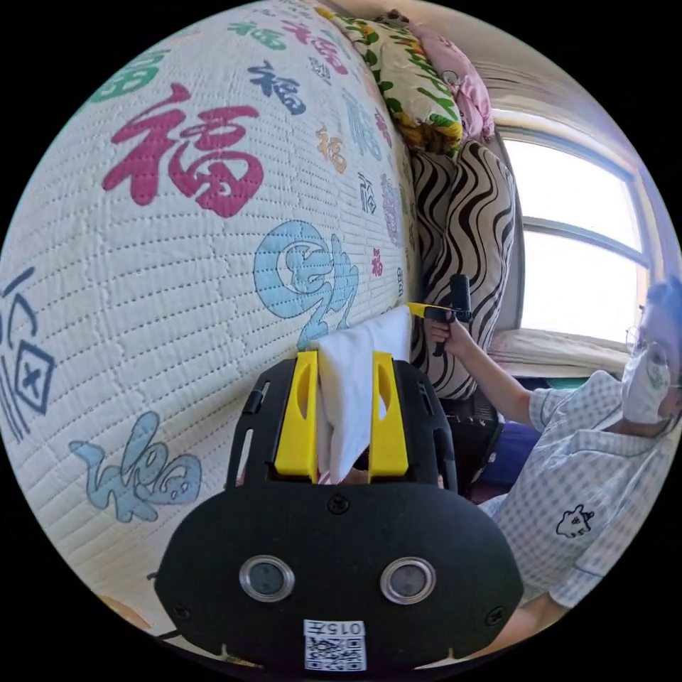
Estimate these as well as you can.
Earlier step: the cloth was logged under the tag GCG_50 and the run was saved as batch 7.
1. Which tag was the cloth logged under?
The cloth was logged under the tag GCG_50.
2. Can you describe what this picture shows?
A fisheye view shows a gripper holding a white cloth over a bed with a patterned quilt, while a person in a face mask holds another gripper nearby, close to some pillows and a window.
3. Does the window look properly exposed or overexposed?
Overexposed
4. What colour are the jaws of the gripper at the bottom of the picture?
Yellow
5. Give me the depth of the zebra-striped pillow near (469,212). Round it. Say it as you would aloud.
Eighteen inches.
